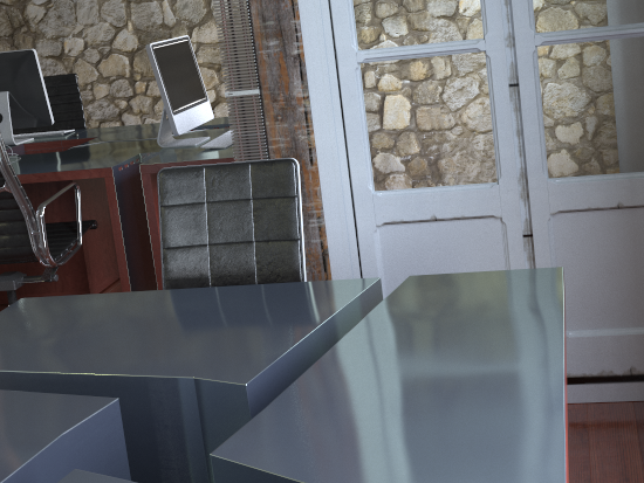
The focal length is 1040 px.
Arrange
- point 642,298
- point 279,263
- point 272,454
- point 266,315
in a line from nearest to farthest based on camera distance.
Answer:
point 272,454
point 266,315
point 279,263
point 642,298

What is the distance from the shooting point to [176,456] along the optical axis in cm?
222

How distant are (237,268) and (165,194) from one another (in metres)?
0.30

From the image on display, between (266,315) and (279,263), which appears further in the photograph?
(279,263)

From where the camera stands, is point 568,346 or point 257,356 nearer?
point 257,356

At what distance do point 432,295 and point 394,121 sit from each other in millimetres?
920

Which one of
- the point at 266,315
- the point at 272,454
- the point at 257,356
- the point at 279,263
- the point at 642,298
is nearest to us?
the point at 272,454

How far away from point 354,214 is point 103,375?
1.27 m

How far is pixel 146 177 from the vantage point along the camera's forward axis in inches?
172

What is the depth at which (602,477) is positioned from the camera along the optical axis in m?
2.86

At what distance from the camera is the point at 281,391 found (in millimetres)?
2196

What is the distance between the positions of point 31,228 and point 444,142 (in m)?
1.81

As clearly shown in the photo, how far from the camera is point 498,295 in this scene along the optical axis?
7.82 feet

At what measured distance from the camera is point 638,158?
3082 millimetres

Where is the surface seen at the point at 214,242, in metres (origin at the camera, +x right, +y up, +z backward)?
(-0.31, 0.00, -3.06)

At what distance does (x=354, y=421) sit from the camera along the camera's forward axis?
72.4 inches

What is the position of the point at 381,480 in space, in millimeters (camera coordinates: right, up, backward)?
(92, -361, -1625)

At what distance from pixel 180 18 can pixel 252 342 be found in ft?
14.4

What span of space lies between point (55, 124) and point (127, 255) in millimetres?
1908

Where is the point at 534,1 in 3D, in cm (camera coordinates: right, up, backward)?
(64, 72, -302)

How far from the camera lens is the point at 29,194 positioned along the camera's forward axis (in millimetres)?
5095

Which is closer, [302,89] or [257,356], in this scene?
[257,356]

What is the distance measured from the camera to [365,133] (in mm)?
3247
